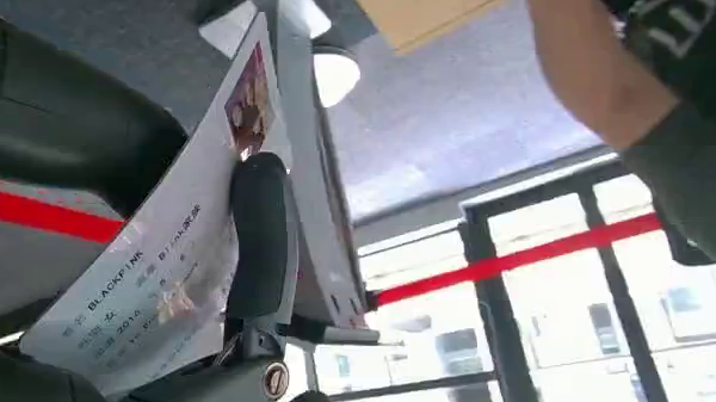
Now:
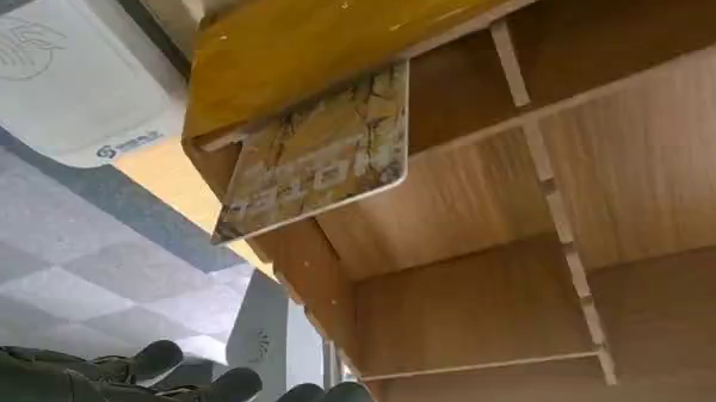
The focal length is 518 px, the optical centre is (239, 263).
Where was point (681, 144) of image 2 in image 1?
out of view
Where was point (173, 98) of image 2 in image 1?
out of view
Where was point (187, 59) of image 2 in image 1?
out of view
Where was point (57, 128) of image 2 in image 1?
out of view
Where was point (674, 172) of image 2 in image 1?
out of view
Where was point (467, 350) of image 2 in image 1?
out of view
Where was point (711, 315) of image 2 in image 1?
out of view
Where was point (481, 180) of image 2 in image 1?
out of view
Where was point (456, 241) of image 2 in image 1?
out of view
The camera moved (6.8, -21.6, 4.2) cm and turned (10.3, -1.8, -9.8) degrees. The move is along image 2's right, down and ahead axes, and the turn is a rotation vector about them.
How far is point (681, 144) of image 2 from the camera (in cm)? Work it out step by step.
Same point in image 1: out of view, so can't triangulate
Estimated depth: about 17.9 cm
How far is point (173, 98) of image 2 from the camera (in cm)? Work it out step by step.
Same point in image 1: out of view, so can't triangulate
Estimated depth: about 21.2 cm
